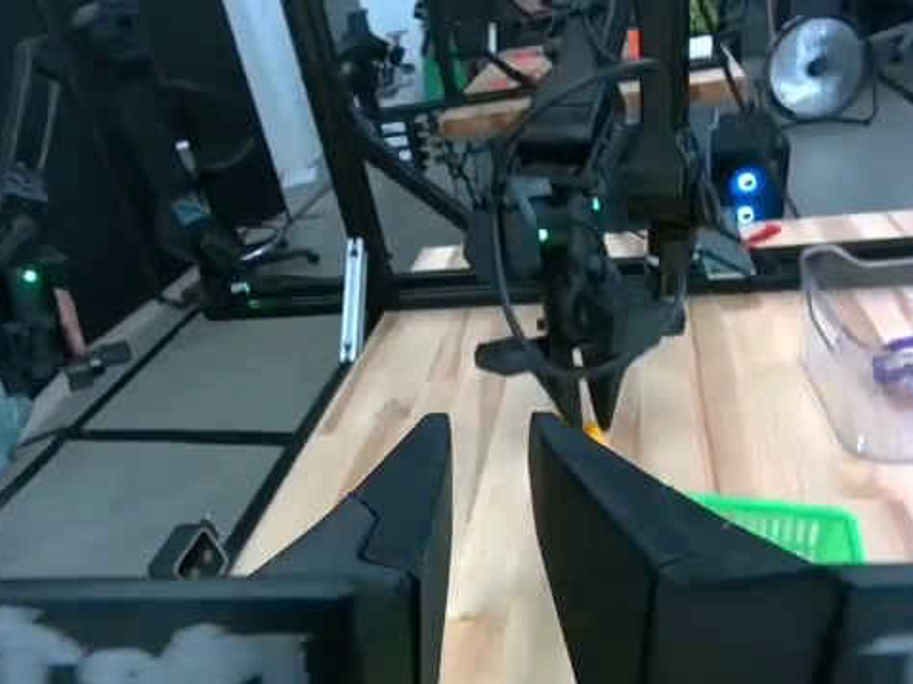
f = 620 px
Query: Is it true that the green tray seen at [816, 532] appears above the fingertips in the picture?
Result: no
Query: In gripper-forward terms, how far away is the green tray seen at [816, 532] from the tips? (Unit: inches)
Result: ~8.5 in
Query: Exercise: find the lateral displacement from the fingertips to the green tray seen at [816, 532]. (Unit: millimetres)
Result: 217 mm right
